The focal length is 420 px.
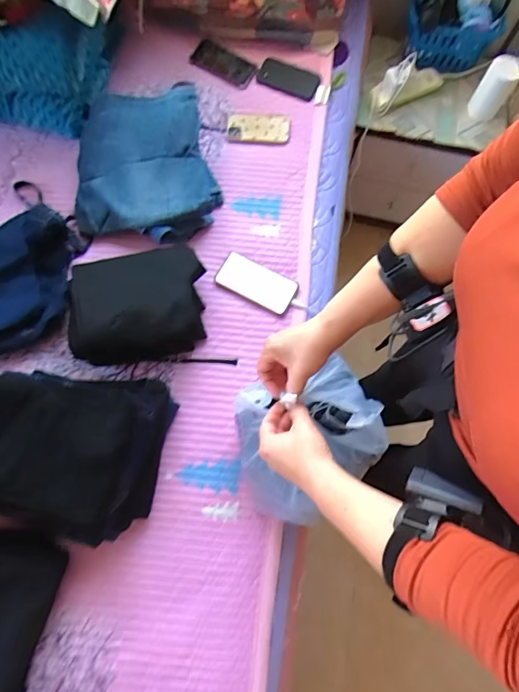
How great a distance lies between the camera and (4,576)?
24.39 inches

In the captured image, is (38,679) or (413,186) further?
(413,186)

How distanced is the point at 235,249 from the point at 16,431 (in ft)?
1.69

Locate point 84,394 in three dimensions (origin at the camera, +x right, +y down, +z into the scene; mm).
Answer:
(-269, 74, 640)

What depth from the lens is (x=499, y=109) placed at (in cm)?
107.5

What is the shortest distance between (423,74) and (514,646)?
52.08 inches

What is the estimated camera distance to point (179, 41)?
39.69 inches

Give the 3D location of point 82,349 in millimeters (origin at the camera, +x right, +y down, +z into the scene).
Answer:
(-311, 5, 734)

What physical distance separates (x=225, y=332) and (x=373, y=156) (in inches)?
26.40

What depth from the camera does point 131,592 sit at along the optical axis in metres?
0.68

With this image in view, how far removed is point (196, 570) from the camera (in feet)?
2.29

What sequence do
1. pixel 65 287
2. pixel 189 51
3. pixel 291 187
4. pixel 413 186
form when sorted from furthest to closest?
pixel 413 186 → pixel 189 51 → pixel 291 187 → pixel 65 287

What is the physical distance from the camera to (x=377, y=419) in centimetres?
55.1

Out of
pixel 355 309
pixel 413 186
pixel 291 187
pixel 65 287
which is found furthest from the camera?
pixel 413 186

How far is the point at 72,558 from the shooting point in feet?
2.21

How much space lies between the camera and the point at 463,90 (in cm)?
112.4

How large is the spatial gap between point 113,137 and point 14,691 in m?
0.95

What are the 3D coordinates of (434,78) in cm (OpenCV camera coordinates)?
(48.3, -74.0, 115.4)

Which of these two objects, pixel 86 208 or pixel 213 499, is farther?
pixel 86 208

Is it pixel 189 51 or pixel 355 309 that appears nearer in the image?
pixel 355 309

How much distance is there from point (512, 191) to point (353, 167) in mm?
967

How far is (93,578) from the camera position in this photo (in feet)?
2.22

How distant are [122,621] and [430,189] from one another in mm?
1275
